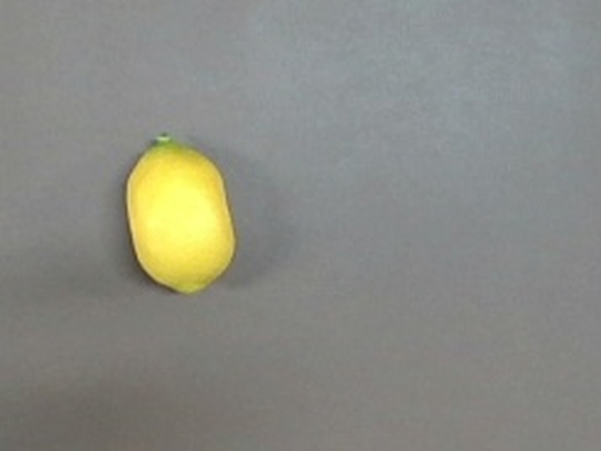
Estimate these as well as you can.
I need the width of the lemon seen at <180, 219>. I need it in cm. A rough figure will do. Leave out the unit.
6
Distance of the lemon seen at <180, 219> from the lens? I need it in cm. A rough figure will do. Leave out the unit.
52
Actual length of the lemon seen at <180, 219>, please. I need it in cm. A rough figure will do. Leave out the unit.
9
